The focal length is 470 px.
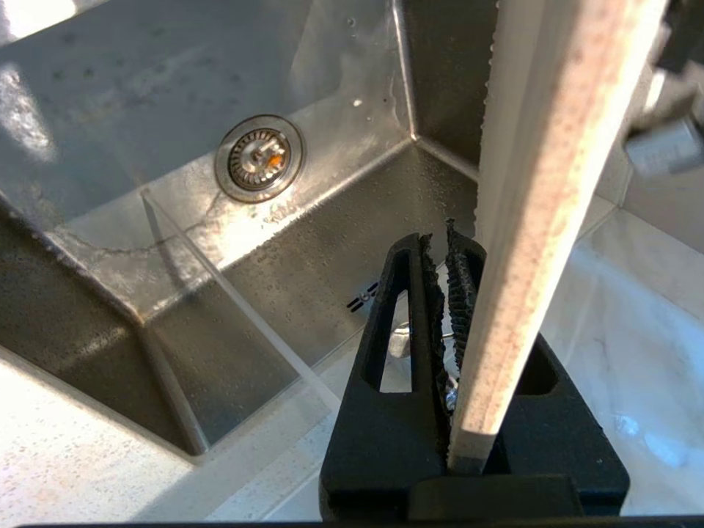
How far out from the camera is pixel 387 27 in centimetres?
58.9

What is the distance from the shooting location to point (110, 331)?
53.3cm

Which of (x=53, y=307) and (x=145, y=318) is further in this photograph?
(x=145, y=318)

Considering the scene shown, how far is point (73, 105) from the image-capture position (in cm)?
45.0

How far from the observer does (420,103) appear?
0.682m

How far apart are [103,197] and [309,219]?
0.257m

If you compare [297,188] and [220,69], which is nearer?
[220,69]

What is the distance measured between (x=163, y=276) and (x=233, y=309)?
95 mm

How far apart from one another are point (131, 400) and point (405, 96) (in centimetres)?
51.7

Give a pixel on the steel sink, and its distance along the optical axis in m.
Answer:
(108, 96), 0.463 m

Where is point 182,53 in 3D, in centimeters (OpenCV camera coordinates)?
(-16.6, -20.8, 47.7)

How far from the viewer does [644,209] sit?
0.742 m

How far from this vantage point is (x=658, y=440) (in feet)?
1.807

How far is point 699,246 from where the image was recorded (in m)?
0.693

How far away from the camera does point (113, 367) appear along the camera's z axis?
0.475m

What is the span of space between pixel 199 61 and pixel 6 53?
0.156 metres

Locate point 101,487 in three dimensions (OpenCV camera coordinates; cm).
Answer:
(-21.9, 19.6, 42.8)

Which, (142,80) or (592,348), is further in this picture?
(592,348)

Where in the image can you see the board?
(548, 184)
